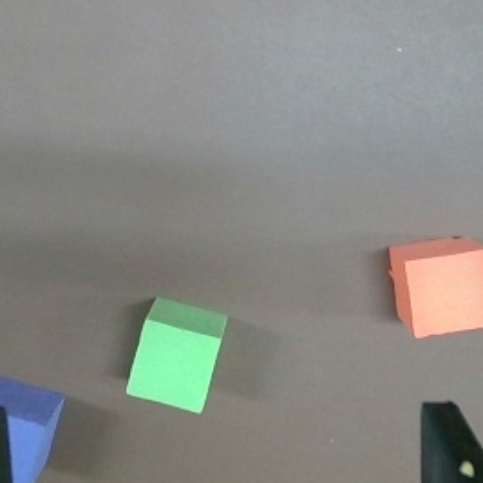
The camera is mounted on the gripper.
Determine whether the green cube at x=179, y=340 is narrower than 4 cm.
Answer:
no
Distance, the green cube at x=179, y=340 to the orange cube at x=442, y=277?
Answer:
about 19.8 cm
